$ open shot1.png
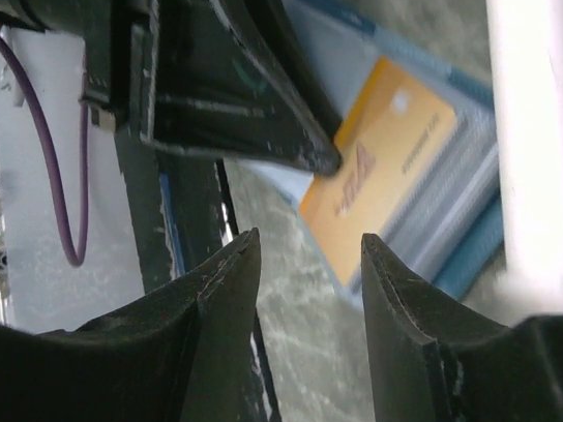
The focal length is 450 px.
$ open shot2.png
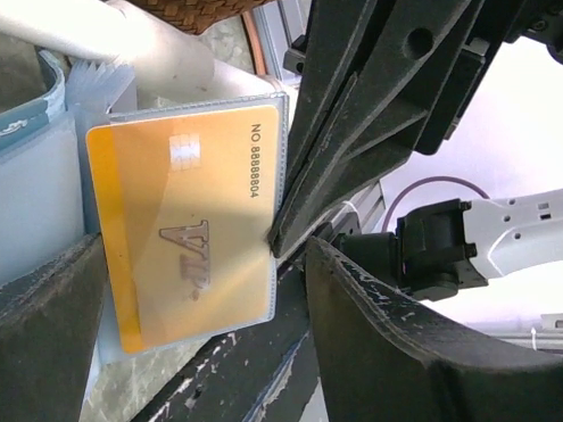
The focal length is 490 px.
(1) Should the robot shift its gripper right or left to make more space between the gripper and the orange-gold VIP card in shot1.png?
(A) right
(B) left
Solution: (B)
